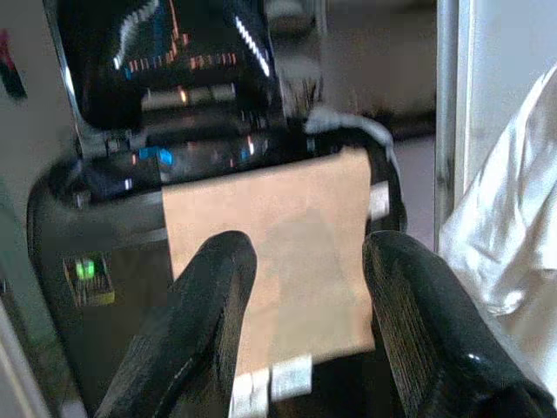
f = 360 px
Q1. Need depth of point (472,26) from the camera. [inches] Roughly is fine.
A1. approx. 18 in

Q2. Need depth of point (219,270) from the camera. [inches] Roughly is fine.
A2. approx. 3 in

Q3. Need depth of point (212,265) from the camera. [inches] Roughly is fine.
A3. approx. 3 in

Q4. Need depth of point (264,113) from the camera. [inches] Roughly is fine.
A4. approx. 29 in

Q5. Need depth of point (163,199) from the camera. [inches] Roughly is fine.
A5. approx. 17 in

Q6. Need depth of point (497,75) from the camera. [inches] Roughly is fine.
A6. approx. 18 in

